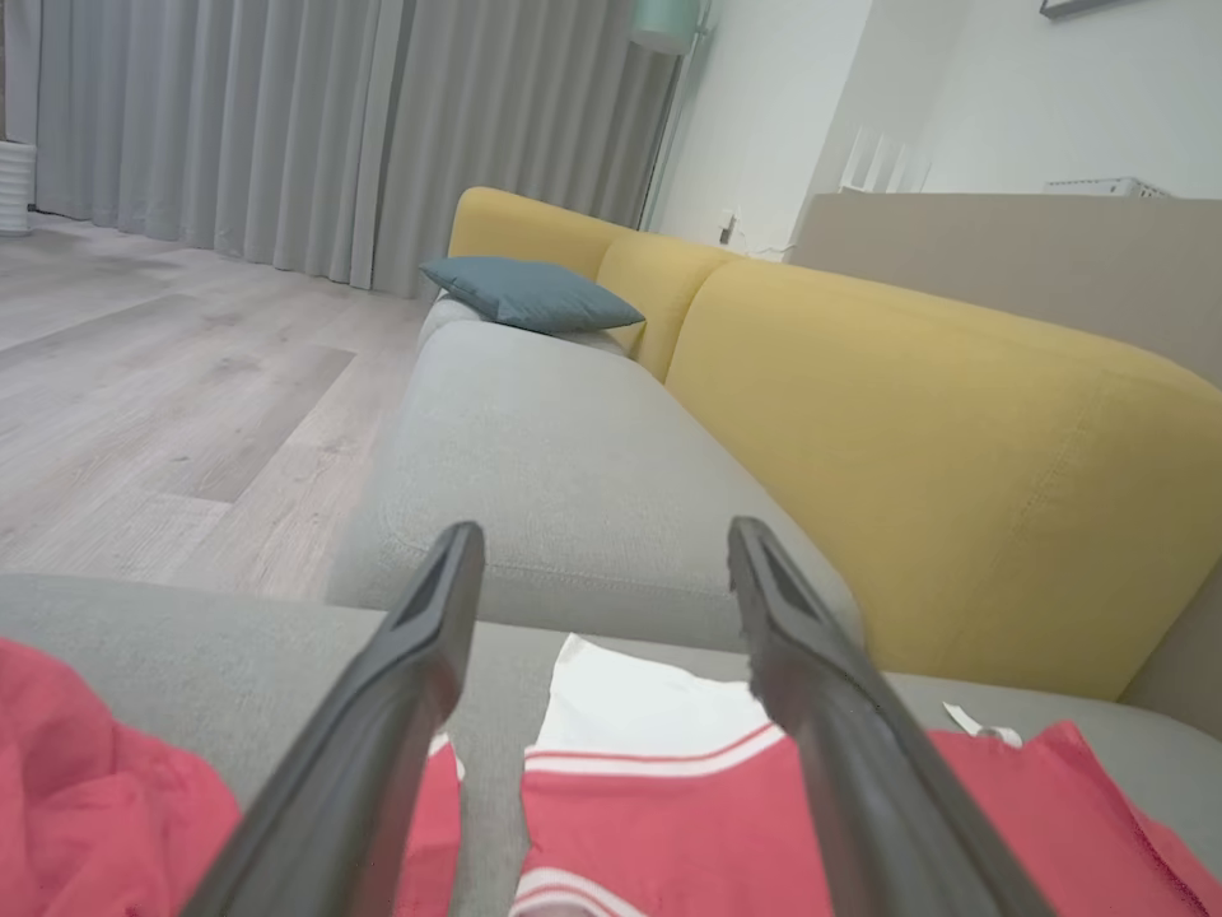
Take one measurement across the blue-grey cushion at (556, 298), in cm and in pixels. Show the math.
Real span ≈ 54.2 cm
Opposite edges: (440, 286), (633, 307)
Span in pixels = √((633 - 440)² + (307 - 286)²) = 194 px
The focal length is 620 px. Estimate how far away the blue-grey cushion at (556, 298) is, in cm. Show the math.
Distance = focal length × real span / span in pixels = 620 × 54.2 / 194 = 173.2 cm
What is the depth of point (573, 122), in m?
3.304
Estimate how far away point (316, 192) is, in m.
3.203
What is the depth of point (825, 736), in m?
0.070
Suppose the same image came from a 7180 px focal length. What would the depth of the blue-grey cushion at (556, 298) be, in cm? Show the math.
Distance = focal length × real span / span in pixels = 7180 × 54.2 / 194 = 2006.0 cm
